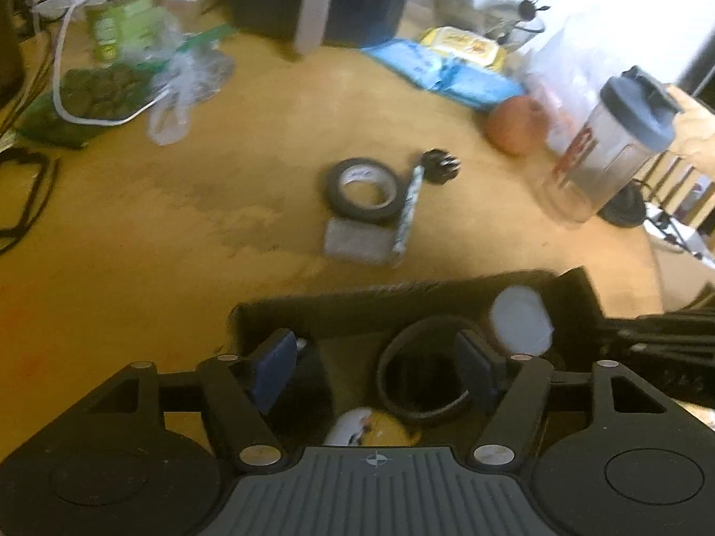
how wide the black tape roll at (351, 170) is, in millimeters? 74 mm
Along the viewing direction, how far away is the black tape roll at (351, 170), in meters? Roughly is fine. 0.37 m
